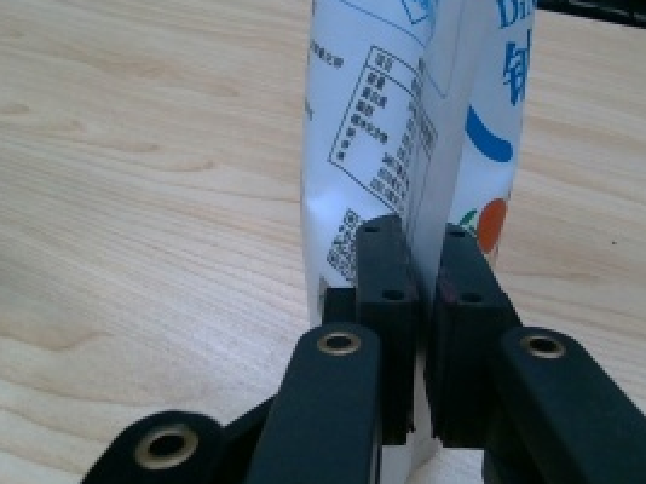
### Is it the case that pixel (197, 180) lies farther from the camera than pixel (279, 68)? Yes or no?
No

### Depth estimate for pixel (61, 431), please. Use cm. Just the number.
17.3

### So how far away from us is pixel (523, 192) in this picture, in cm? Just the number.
23.6

